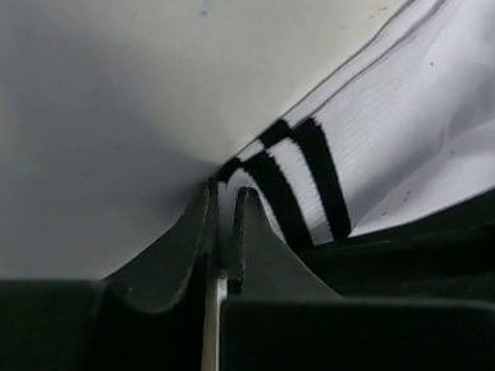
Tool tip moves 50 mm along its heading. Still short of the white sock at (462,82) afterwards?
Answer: yep
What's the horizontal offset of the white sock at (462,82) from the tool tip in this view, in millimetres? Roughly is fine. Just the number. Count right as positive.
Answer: 89
